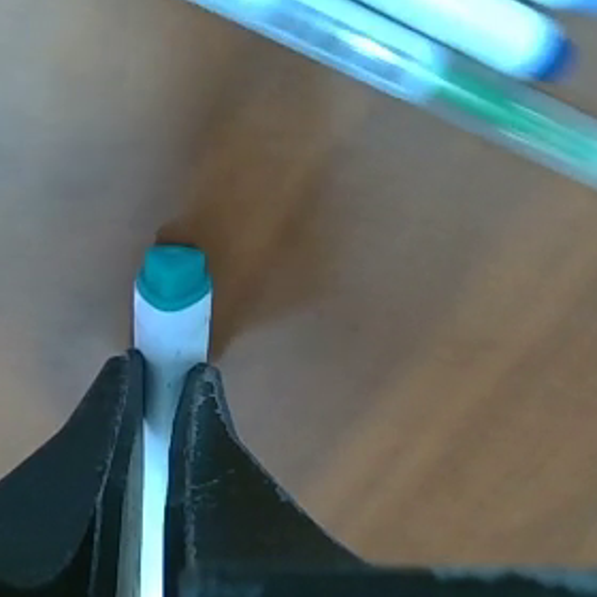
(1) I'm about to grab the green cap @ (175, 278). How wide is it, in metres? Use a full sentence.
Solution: The physical width of the green cap @ (175, 278) comes out to 0.012 m.
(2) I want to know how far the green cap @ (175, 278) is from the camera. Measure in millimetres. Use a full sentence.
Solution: The depth of the green cap @ (175, 278) is 140 mm.
